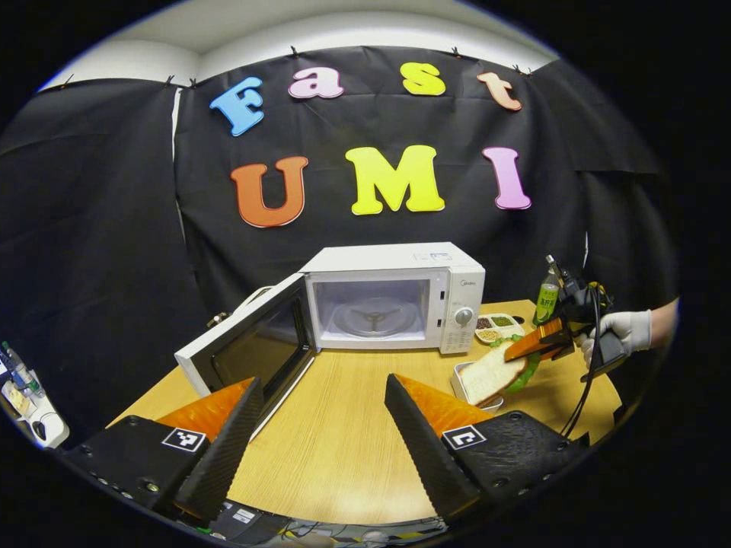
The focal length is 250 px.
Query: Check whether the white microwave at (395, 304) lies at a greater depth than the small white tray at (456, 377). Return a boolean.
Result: True
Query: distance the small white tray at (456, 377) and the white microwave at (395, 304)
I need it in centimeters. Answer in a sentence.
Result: In the real scene, the small white tray at (456, 377) and the white microwave at (395, 304) are separated by 33.1 centimeters, point to point.
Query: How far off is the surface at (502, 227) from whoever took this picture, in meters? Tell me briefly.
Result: The surface at (502, 227) is at a depth of 0.815 meters.
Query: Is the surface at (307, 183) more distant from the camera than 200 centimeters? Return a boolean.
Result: False
